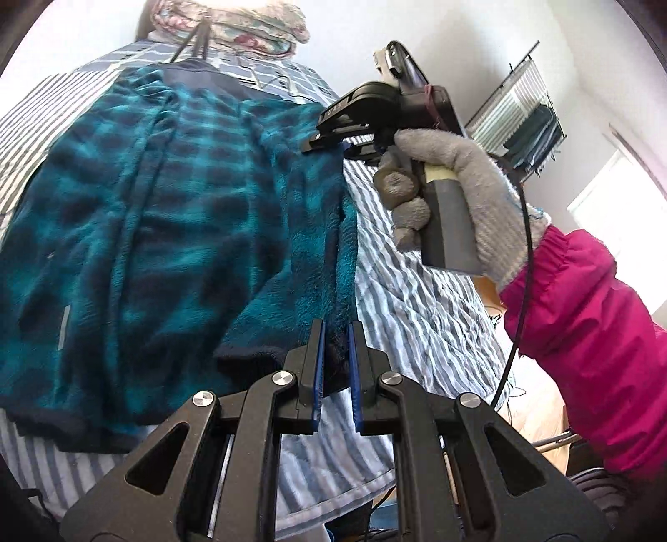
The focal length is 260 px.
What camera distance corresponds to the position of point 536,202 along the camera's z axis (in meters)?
2.427

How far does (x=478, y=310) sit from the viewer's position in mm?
414

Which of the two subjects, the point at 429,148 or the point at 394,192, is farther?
the point at 394,192

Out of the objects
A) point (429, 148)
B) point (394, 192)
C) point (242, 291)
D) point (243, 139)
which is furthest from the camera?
point (243, 139)

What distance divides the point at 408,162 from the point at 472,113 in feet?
8.247

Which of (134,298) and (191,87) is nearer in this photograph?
(134,298)

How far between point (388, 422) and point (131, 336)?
15.8 cm

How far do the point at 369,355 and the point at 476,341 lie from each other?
13.80 inches

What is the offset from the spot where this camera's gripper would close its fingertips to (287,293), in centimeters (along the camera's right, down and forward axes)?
(-3.6, -1.4, 5.7)

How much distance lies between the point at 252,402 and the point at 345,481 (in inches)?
6.06

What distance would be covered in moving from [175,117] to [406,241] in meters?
0.341

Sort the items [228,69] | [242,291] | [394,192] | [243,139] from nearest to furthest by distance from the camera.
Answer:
[394,192]
[242,291]
[243,139]
[228,69]

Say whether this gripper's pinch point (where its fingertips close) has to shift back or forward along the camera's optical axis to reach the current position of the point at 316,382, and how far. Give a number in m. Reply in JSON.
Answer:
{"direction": "back", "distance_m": 0.052}

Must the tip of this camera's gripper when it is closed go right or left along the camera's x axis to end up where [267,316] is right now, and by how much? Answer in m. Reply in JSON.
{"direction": "left", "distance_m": 0.047}

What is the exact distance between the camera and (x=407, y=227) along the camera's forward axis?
0.166 m

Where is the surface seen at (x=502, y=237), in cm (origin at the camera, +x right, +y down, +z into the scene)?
(10.5, -1.7, 13.6)

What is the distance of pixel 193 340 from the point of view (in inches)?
5.98

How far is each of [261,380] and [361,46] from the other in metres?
1.913

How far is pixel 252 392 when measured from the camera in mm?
69

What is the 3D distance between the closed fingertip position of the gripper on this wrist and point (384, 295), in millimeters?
178

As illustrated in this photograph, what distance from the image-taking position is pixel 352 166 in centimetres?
47.1

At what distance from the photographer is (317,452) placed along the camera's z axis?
154 mm

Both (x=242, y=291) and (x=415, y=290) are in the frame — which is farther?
(x=415, y=290)

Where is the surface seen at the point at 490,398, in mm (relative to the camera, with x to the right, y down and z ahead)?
(216, 186, 277)

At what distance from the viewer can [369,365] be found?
0.279ft

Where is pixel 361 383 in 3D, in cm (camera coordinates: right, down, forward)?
(0.8, 3.8, 7.6)

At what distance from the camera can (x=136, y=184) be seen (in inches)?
6.90
